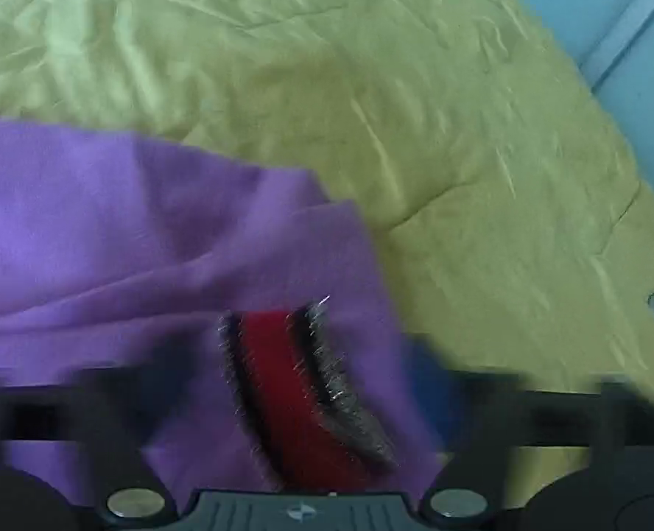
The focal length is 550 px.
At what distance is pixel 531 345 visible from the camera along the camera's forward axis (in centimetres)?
22.9

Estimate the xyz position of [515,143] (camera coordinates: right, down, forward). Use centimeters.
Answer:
(11.4, -7.1, 31.2)

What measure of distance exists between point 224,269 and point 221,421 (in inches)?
1.95

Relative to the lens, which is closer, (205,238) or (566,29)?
(205,238)

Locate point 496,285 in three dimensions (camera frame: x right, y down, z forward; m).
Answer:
(0.076, 0.010, 0.239)

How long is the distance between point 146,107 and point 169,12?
76 mm

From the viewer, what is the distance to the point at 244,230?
0.18 metres

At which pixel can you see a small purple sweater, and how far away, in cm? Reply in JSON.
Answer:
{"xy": [48, 252], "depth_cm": 15.7}

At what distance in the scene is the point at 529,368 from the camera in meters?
0.22

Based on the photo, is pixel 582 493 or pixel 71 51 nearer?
pixel 582 493

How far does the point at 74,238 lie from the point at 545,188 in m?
0.25

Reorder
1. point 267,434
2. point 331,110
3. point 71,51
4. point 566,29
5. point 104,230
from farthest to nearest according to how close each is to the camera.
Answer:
point 566,29 → point 331,110 → point 71,51 → point 104,230 → point 267,434

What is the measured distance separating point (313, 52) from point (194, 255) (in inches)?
6.24

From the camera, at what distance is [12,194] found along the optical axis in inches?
6.41

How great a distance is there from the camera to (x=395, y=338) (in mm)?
186

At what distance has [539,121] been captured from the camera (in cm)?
34.2

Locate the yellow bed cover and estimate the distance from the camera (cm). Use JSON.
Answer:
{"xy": [232, 31], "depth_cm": 26.7}

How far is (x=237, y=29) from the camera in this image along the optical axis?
27.0 cm

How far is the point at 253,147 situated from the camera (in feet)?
0.75
